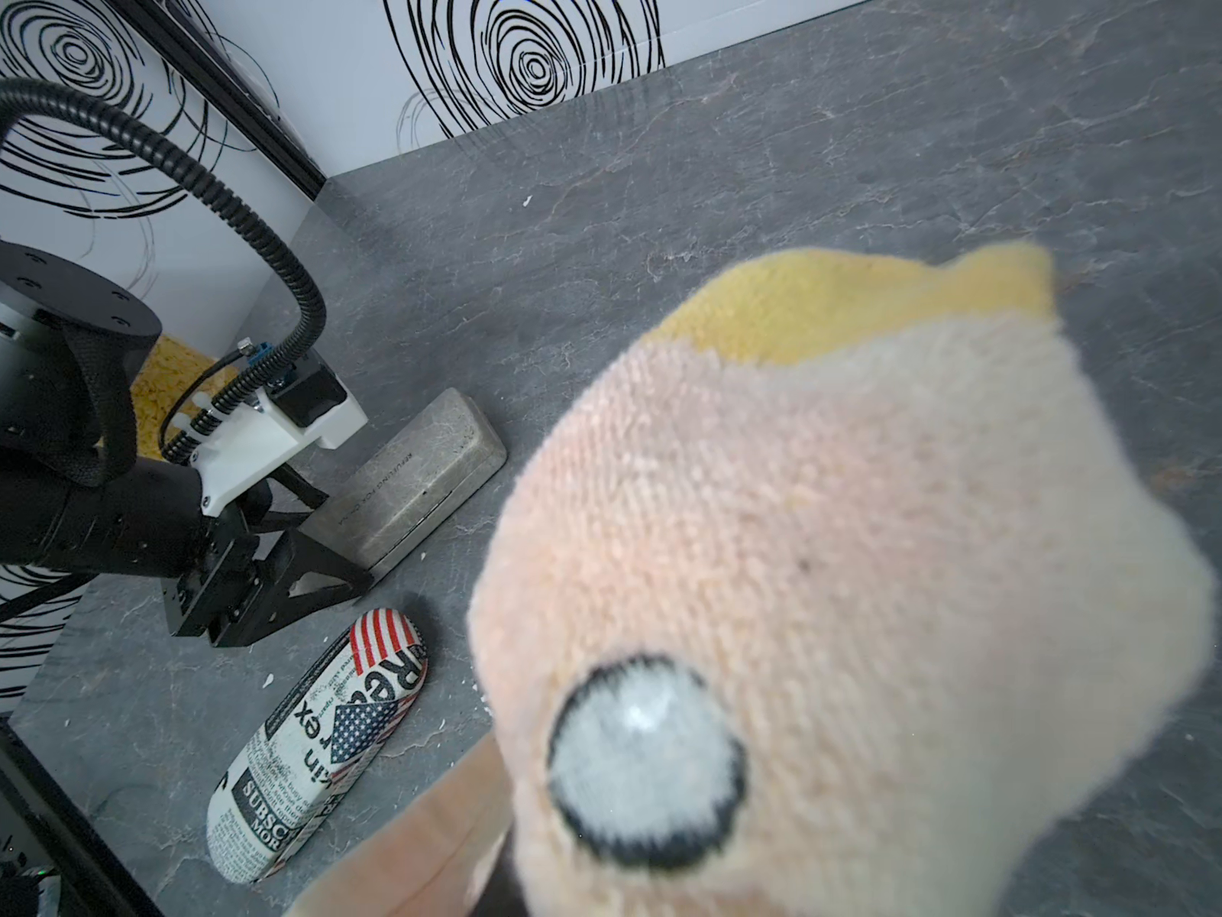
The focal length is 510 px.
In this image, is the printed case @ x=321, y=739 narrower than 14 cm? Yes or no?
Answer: yes
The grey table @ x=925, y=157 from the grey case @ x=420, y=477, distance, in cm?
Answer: 37.2
